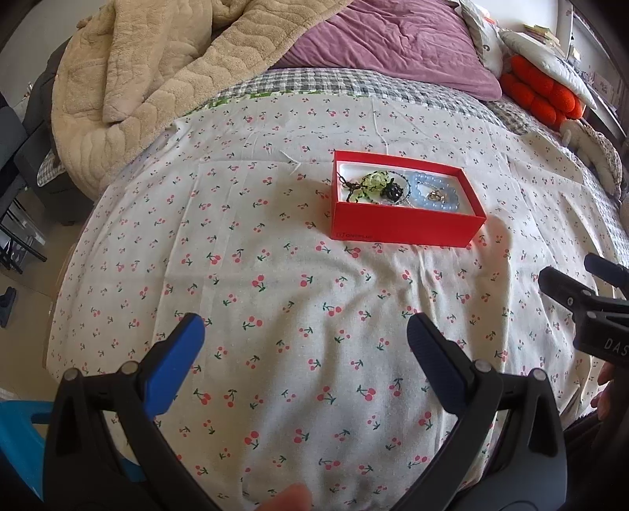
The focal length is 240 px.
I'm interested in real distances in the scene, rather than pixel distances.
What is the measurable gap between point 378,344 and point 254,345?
112 millimetres

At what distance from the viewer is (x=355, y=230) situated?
0.822 feet

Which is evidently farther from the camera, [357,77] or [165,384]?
[357,77]

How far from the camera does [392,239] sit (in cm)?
25.8

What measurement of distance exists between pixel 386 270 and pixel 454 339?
105mm

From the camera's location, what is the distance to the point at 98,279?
25.2 cm

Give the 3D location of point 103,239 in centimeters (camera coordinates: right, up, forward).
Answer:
(-32.1, 1.2, 29.1)

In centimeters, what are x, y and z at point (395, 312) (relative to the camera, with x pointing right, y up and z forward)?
(8.9, -6.3, 21.8)

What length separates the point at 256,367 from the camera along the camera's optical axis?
0.19 meters

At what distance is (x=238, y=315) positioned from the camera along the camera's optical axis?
0.718ft

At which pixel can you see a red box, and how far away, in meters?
(405,228), 0.240 meters

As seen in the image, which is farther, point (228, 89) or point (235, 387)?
point (228, 89)

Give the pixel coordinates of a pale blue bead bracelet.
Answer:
(434,193)

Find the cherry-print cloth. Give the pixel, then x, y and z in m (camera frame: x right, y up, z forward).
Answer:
(275,315), at (-0.026, -0.062, 0.218)

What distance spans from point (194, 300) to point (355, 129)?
369mm

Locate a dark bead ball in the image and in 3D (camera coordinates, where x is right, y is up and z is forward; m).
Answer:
(396, 193), at (0.100, 0.059, 0.246)

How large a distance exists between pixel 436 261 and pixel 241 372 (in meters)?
0.23

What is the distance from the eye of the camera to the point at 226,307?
22.2 cm

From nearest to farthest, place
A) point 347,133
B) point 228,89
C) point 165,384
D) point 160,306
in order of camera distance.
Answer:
point 165,384, point 160,306, point 347,133, point 228,89

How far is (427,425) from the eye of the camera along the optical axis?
150 mm

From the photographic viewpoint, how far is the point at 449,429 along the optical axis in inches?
5.65
